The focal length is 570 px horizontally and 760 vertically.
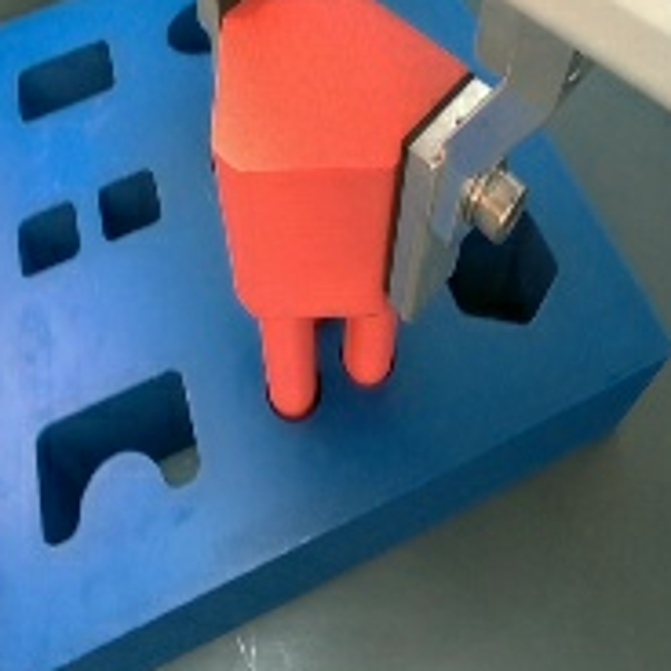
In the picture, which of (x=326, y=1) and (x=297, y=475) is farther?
(x=297, y=475)

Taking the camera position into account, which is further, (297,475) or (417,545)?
(417,545)

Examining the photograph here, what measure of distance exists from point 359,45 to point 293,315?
0.050 meters

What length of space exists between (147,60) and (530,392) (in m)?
0.194

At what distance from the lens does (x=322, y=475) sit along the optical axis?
178 millimetres

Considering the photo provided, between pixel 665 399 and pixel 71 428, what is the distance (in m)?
0.231

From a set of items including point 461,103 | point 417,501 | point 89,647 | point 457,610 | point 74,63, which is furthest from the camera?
point 74,63

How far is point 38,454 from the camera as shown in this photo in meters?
0.183

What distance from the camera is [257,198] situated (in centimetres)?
11.5

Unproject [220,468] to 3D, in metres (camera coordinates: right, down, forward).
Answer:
(-0.036, 0.031, 0.179)

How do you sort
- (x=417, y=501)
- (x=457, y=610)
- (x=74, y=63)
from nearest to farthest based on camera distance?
1. (x=417, y=501)
2. (x=457, y=610)
3. (x=74, y=63)

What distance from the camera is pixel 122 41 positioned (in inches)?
10.05

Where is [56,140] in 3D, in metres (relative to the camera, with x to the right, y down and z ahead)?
(-0.119, -0.063, 0.233)

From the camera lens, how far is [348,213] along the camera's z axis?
0.389ft

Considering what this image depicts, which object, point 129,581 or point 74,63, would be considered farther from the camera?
point 74,63

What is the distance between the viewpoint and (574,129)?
0.975ft

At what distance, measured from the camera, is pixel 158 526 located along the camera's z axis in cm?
17.2

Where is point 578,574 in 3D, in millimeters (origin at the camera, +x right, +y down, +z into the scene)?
(89, 66, 216)

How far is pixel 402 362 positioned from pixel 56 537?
121 mm

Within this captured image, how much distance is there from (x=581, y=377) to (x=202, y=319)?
0.421 ft

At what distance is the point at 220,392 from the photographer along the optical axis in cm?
18.9

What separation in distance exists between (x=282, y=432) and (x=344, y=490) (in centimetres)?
2.4

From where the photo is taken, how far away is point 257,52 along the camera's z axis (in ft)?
0.410
